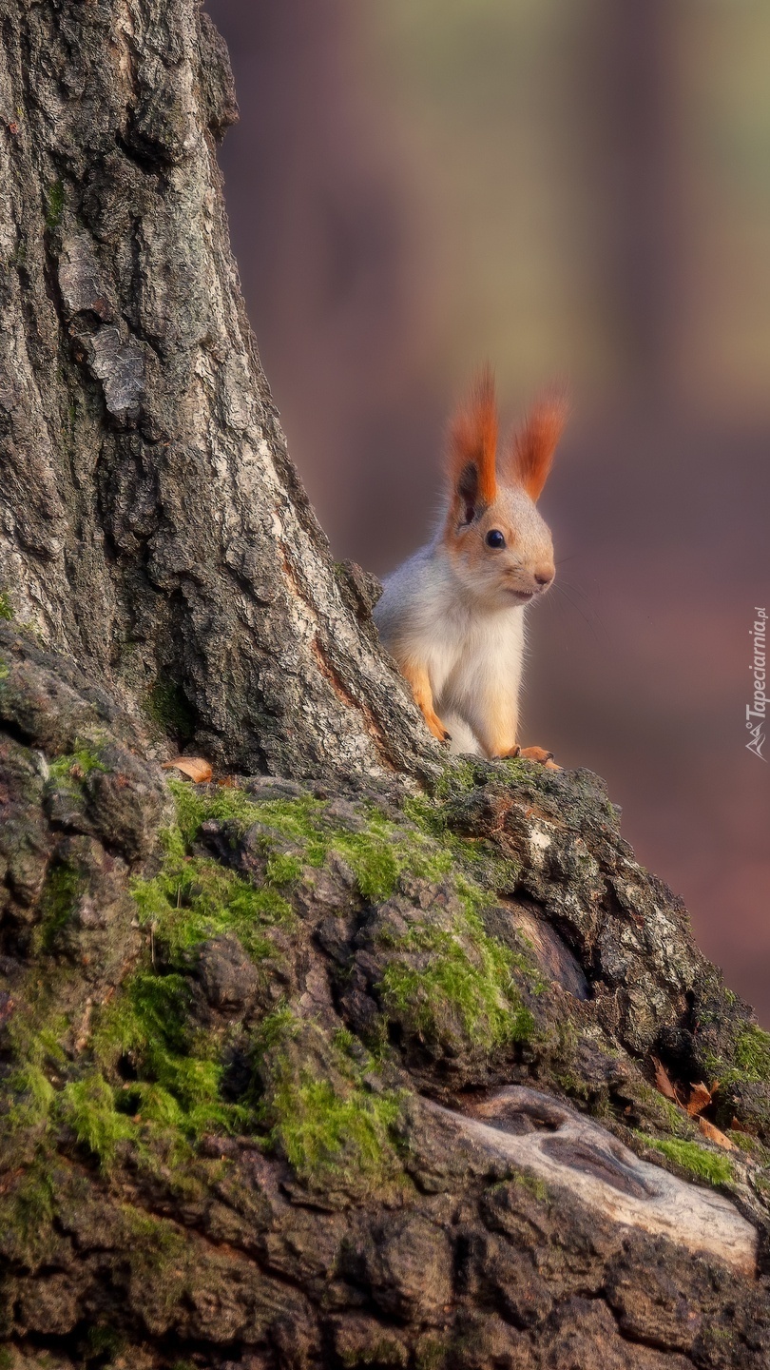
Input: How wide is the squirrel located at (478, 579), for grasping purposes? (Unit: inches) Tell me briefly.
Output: A gripper closing on the squirrel located at (478, 579) needs an opening of about 2.7 in.
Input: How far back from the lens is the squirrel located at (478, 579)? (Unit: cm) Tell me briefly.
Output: The estimated depth of the squirrel located at (478, 579) from the camera is 72.5 cm.
